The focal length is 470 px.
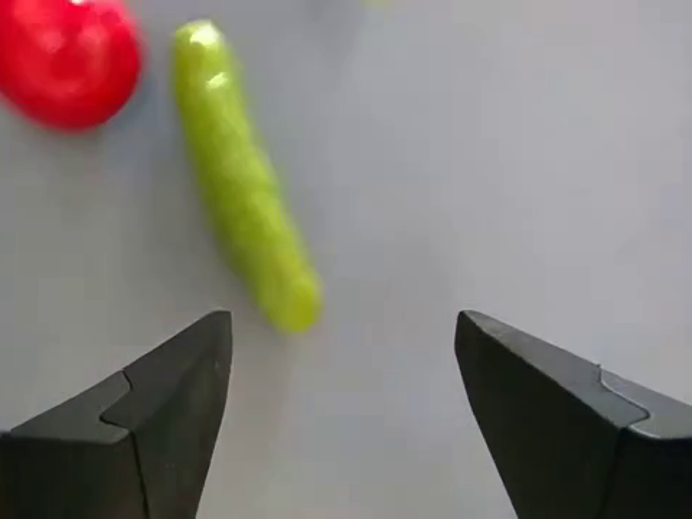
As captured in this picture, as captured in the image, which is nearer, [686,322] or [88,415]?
[88,415]

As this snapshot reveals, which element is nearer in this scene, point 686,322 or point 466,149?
point 466,149

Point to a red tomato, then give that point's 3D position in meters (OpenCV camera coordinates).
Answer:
(55, 58), at (-0.119, -0.083, 0.182)

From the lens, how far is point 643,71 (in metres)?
0.356

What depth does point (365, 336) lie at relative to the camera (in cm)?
29.1

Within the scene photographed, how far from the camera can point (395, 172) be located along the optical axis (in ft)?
0.962

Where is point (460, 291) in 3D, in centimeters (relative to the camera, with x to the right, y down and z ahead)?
(7.5, 2.1, 31.2)

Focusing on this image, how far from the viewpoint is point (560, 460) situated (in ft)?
0.238

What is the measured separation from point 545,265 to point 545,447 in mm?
280

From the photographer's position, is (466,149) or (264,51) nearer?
(264,51)

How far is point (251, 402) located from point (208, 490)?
0.056 m

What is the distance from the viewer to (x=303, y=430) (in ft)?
0.922

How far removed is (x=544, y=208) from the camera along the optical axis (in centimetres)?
33.1

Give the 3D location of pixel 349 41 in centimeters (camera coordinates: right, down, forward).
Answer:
(0.2, -13.2, 28.2)

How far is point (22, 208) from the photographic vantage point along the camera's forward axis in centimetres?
22.6

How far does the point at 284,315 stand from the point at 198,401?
0.517ft

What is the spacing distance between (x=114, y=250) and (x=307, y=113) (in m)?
0.134

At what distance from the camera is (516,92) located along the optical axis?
0.321m
